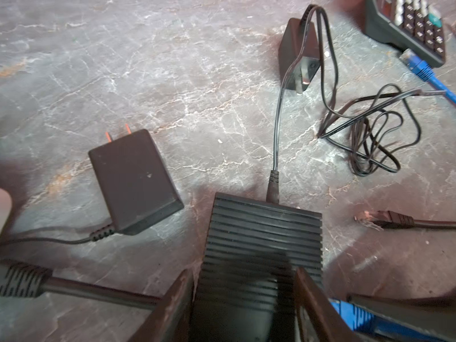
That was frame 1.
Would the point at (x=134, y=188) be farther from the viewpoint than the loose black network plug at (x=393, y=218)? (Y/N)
N
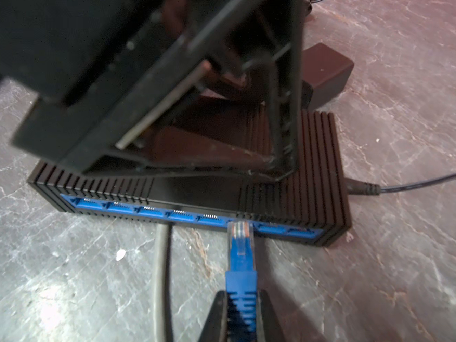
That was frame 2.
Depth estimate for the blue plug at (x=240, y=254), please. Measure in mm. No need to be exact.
approximately 99 mm
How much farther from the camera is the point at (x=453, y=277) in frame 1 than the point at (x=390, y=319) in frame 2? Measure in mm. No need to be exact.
30 mm
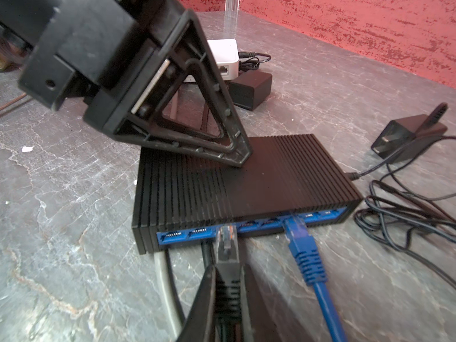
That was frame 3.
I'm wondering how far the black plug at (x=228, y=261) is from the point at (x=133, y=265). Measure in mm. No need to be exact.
approximately 59 mm
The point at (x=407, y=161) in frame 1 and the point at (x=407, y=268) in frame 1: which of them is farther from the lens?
the point at (x=407, y=161) in frame 1
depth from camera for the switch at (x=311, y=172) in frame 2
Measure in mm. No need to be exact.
approximately 110 mm
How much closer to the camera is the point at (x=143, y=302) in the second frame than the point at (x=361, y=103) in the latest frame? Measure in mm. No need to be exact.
174 mm
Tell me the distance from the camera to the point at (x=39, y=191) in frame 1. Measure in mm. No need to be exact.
approximately 132 mm
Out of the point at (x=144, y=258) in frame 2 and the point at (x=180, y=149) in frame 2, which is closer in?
the point at (x=180, y=149) in frame 2
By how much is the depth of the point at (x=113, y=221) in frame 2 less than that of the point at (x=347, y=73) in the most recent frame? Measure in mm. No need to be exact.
227 mm
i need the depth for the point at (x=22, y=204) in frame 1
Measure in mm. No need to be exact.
approximately 128 mm
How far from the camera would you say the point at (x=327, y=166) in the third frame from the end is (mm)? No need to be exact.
approximately 161 mm
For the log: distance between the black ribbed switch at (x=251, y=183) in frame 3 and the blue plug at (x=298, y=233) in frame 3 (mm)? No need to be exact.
approximately 38 mm
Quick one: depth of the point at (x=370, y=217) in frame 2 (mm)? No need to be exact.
approximately 134 mm
